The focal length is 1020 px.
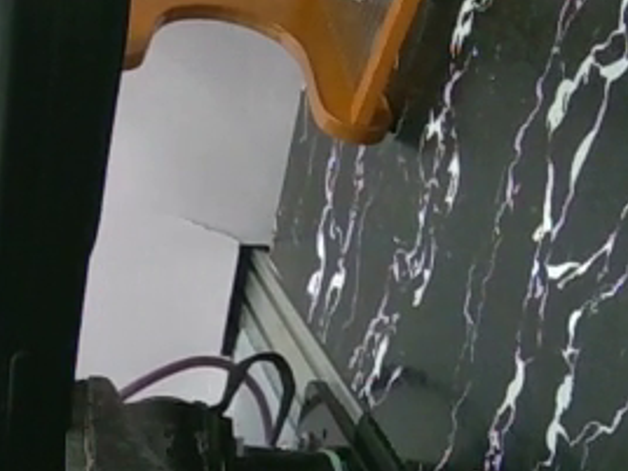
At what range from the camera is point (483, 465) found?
1.435 ft

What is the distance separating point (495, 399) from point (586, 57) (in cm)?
13.8

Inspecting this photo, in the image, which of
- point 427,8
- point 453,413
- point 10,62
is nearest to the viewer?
point 10,62

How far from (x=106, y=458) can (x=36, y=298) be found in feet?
0.061

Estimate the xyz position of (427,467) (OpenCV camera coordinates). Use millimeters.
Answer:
(50, 107, 487)

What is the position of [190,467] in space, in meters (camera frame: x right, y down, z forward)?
(-0.062, 0.116, 0.502)

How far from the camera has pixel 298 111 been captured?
2.488 feet

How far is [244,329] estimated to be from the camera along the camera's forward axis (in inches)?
32.92

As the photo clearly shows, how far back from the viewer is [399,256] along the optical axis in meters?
0.550

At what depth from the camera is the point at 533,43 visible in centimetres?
44.6

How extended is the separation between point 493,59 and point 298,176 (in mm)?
279

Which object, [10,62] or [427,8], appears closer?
[10,62]

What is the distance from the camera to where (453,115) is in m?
0.511

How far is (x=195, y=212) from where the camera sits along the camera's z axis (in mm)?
815

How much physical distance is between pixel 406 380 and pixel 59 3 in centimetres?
44.5

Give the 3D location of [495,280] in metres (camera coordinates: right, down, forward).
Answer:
(0.072, 0.019, 0.450)

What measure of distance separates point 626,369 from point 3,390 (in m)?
0.290

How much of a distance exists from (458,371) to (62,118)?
39.1 cm

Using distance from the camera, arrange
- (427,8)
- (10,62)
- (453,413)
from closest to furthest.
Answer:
(10,62)
(453,413)
(427,8)

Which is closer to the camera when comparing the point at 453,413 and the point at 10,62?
the point at 10,62

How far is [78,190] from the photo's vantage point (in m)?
0.097

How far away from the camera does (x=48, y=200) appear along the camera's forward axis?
0.317 ft
